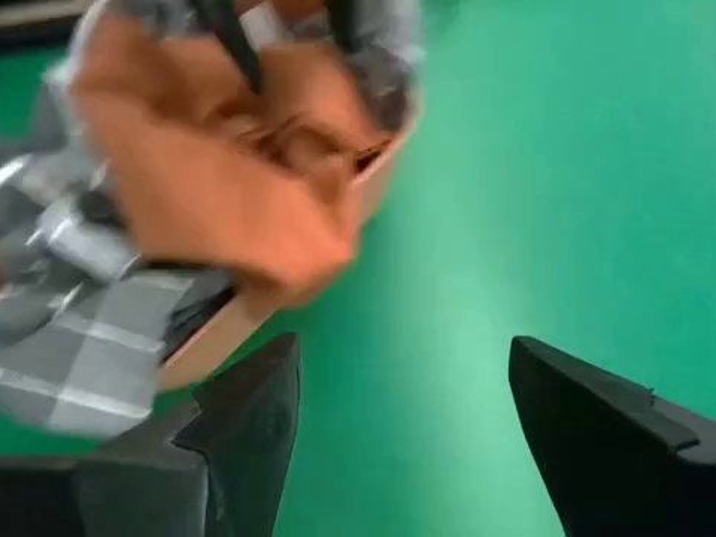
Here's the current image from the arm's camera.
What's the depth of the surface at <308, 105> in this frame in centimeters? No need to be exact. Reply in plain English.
It's 24 cm away.
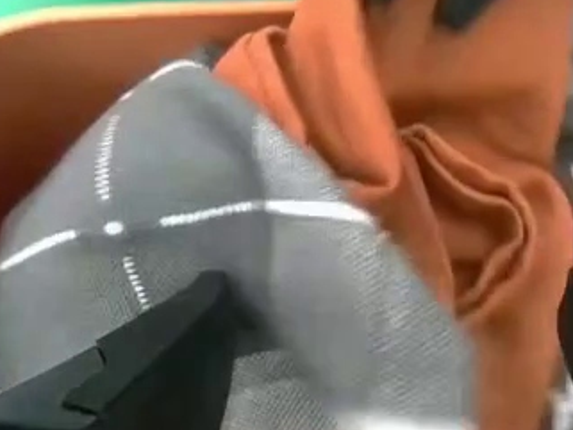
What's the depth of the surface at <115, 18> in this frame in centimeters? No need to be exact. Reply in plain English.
It's 13 cm away.
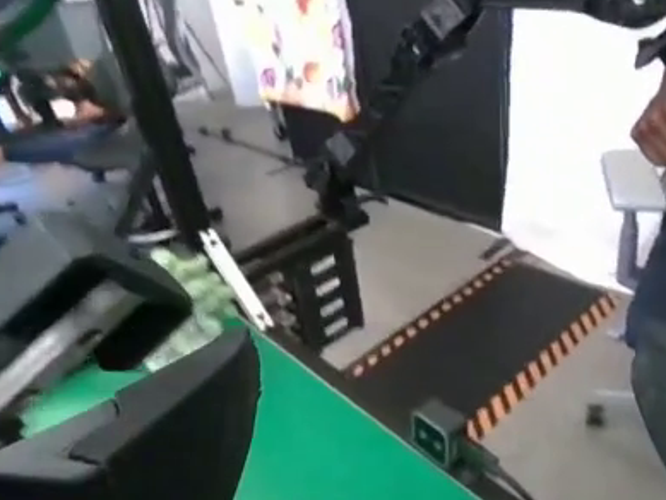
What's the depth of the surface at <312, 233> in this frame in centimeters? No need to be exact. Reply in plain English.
It's 94 cm away.
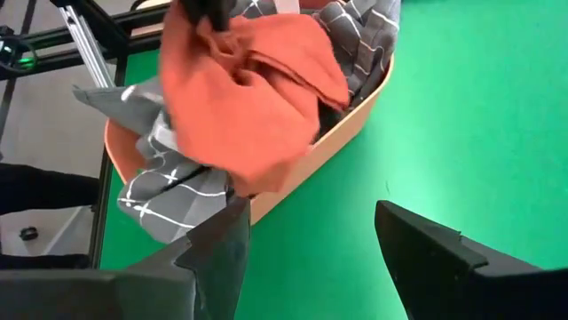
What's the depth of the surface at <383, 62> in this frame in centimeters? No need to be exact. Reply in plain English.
It's 25 cm away.
